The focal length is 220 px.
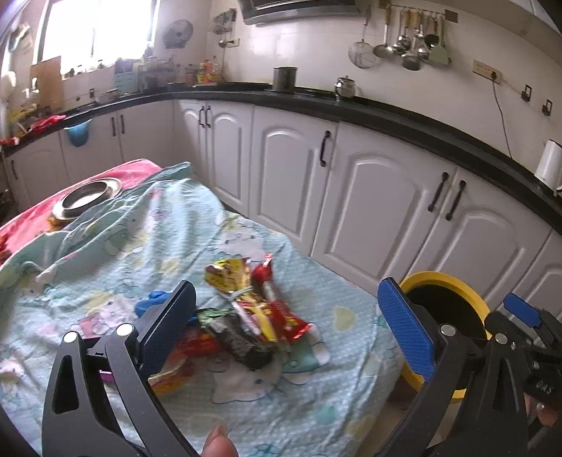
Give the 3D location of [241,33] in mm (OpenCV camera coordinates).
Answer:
(-331, -1568, 1274)

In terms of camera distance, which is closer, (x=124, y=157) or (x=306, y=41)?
(x=306, y=41)

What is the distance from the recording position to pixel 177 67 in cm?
144.0

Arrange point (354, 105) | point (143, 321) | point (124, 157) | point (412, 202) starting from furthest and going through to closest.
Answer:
1. point (124, 157)
2. point (354, 105)
3. point (412, 202)
4. point (143, 321)

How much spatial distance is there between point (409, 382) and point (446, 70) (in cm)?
122.5

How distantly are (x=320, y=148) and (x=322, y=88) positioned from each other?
27.87 inches

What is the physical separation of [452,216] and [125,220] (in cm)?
78.6

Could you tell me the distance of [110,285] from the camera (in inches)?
9.04

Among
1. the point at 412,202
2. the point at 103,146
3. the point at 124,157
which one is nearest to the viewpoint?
the point at 412,202

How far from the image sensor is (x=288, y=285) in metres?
0.280

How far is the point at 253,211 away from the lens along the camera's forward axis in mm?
1137

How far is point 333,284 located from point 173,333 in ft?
0.793

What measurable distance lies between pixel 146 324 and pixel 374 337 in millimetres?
240

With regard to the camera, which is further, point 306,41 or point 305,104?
point 306,41

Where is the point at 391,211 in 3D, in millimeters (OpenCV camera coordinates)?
(352, -54, 652)

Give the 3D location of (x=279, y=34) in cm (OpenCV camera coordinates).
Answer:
(-1.2, -132.8, 110.6)

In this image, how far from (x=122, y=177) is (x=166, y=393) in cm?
54.1

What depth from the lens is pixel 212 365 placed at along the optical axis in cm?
18.1

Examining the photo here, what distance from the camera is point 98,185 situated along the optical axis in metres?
0.413

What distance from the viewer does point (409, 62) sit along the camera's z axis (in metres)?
0.751

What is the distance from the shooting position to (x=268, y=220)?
1085 mm

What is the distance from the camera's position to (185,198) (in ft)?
1.323

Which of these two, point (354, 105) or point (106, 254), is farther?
point (354, 105)
